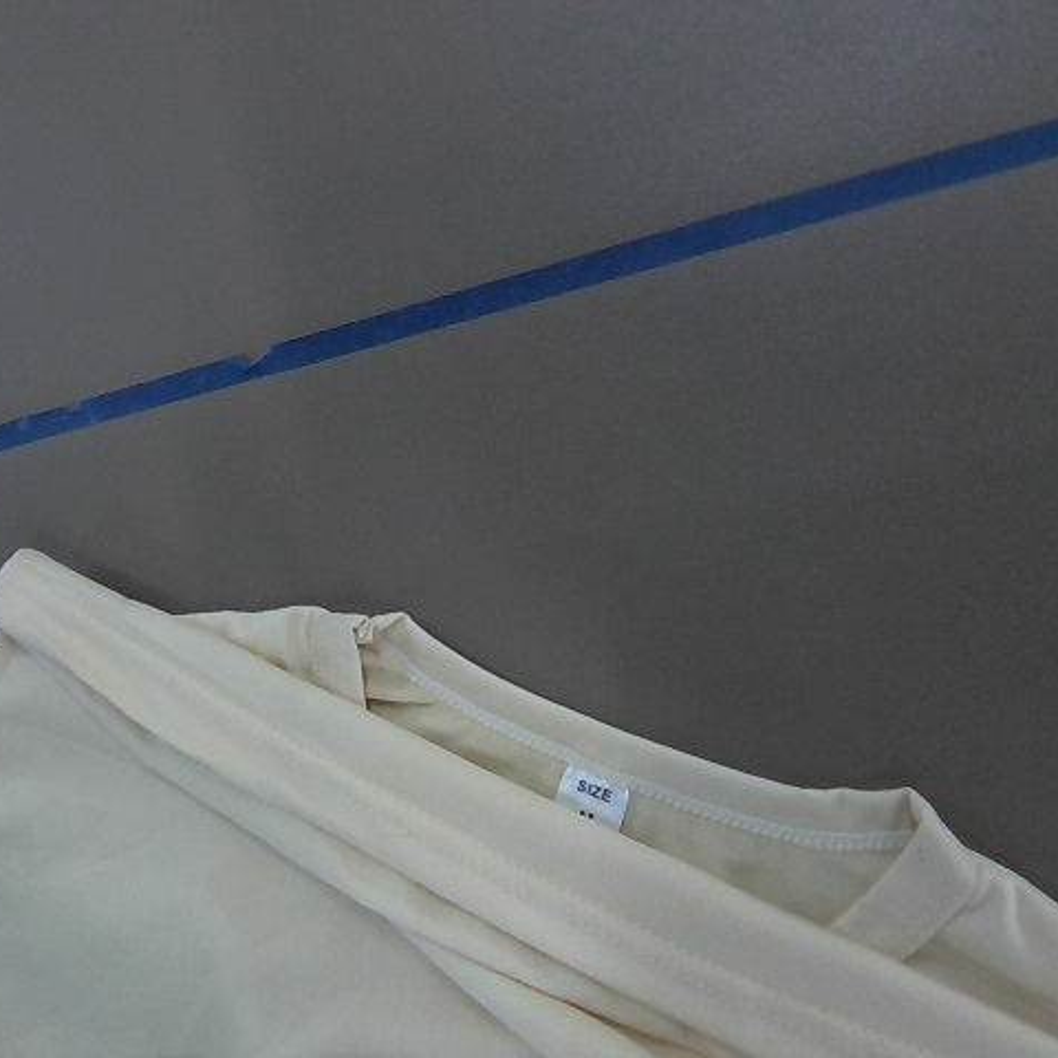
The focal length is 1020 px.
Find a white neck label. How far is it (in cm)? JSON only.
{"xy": [585, 792], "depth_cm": 30.0}
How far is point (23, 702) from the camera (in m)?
0.36
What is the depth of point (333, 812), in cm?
31.8
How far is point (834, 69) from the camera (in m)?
0.29
